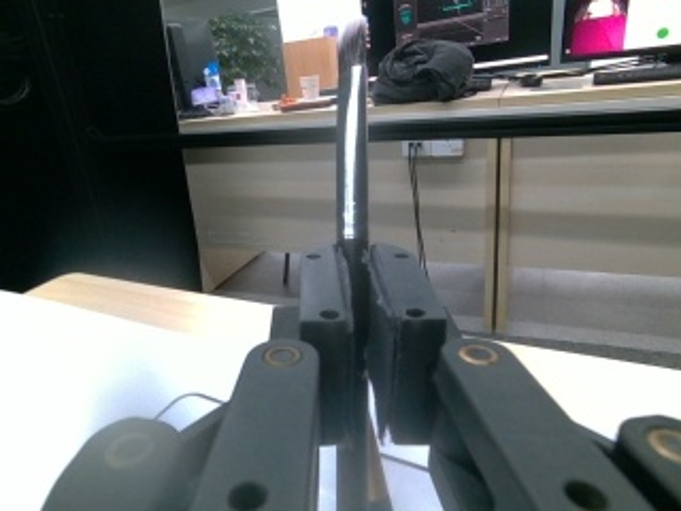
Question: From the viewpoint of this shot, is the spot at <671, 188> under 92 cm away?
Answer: no

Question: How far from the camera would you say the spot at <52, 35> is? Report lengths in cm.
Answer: 126.7 cm

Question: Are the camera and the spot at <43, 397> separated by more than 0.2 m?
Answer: yes

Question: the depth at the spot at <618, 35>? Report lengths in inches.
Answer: 53.6 in

